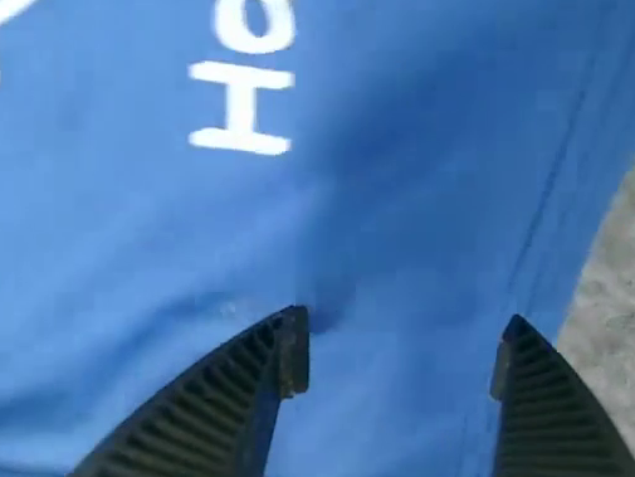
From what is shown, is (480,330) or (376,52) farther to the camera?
(480,330)

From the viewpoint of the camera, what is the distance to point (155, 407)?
3.82 inches

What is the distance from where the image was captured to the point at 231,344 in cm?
11.6

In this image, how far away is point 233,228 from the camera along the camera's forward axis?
135 mm

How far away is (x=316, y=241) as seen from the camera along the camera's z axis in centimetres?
13.5

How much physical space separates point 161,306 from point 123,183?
0.106 feet

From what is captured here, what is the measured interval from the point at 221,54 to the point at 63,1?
0.109 ft

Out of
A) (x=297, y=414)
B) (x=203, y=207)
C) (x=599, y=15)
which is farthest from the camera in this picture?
(x=297, y=414)

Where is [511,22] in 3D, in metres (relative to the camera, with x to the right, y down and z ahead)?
(0.039, -0.043, 0.111)

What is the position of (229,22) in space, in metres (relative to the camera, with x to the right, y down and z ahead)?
(-0.018, -0.044, 0.117)

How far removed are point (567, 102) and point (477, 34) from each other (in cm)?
2.4

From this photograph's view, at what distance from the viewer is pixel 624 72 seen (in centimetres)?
11.3

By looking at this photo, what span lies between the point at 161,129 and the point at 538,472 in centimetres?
9.9

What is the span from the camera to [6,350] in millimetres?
153

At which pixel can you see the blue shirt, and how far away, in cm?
[348, 118], 12.1 cm

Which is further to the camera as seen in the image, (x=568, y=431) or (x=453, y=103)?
(x=453, y=103)

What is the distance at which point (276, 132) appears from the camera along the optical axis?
0.409ft

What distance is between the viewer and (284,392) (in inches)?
4.75
